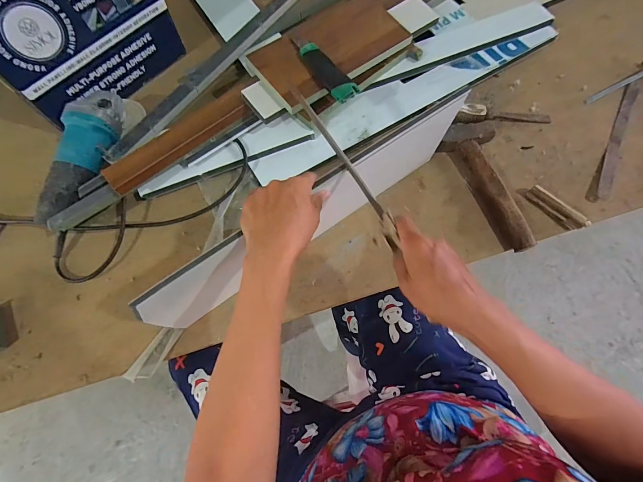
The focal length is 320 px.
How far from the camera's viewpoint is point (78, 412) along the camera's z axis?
34.89 inches

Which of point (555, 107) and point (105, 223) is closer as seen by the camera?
point (105, 223)

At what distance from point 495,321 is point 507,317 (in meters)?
0.015

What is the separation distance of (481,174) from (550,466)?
41.8cm

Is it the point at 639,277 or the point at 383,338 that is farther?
the point at 639,277

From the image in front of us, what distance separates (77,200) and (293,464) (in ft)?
1.630

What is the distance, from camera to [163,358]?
0.452m

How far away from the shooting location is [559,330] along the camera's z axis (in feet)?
3.210

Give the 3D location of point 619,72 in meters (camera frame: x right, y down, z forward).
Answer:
(0.575, -0.325, 0.613)

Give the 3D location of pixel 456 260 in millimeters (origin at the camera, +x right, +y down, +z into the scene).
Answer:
(131, 20, 308)

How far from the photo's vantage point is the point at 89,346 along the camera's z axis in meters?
0.462

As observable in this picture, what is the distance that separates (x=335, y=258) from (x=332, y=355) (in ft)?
1.793

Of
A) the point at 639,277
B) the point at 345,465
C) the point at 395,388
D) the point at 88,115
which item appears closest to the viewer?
the point at 345,465

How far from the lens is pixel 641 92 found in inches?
23.27

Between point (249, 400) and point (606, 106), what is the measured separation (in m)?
0.776

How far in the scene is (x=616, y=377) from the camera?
90.7 cm

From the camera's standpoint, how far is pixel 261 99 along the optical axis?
510mm

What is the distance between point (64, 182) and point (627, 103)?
3.220 feet

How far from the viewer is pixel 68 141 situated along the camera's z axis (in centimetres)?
50.1

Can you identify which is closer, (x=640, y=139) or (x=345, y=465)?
(x=345, y=465)

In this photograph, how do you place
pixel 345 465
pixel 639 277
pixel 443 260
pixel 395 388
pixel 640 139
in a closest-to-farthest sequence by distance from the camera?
pixel 443 260
pixel 345 465
pixel 395 388
pixel 640 139
pixel 639 277

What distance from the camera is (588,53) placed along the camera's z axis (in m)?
0.646

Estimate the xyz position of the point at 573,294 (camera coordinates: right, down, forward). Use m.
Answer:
(0.818, 0.173, 1.032)
